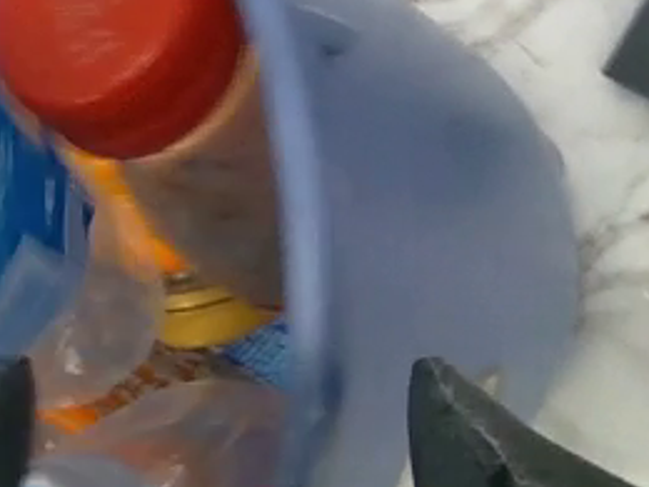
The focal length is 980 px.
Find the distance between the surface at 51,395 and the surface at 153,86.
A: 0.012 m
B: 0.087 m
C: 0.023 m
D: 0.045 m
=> B
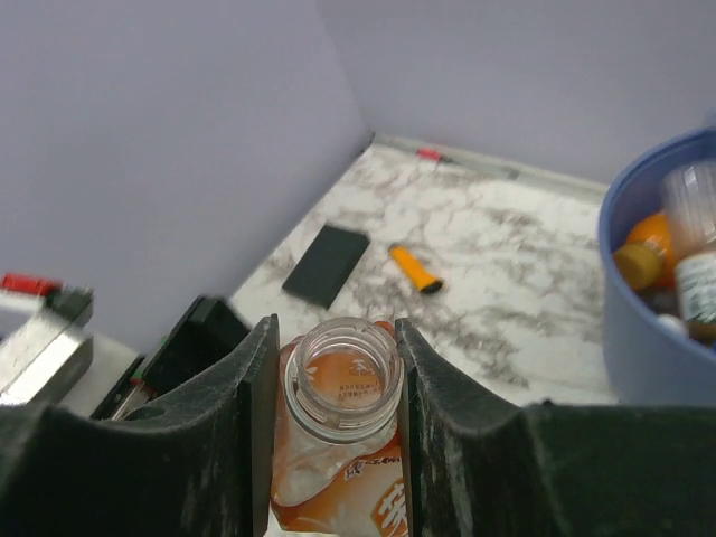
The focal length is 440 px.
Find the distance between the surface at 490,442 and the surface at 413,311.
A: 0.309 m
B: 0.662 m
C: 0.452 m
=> B
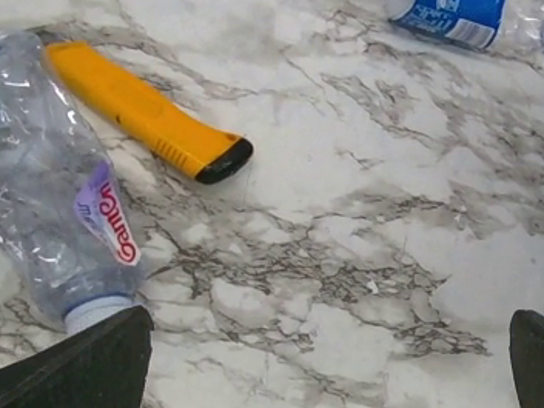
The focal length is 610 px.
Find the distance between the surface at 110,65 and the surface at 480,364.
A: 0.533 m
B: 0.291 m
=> B
